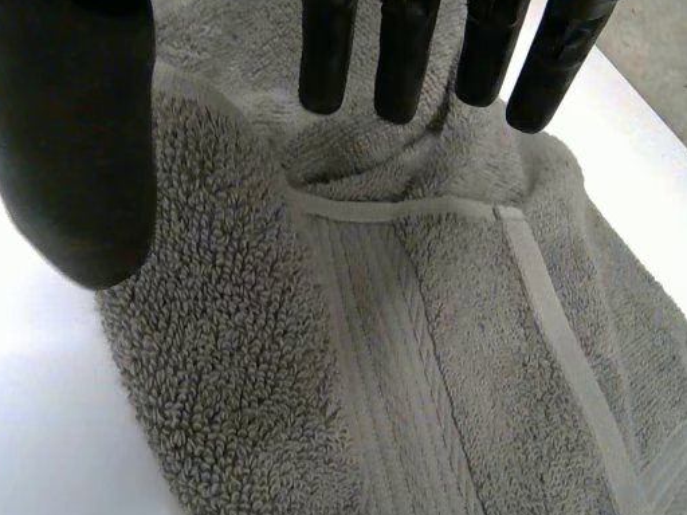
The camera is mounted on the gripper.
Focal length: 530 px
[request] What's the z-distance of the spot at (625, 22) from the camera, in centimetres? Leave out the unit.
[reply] 60.8
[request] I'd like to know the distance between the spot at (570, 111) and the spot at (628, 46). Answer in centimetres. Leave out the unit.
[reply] 24.8
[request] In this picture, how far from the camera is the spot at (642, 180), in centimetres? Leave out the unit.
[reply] 43.1
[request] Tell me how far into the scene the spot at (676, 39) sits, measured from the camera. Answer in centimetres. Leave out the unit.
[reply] 56.9
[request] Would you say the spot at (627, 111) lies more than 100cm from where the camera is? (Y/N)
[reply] N
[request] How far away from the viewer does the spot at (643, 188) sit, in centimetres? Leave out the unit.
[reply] 42.1
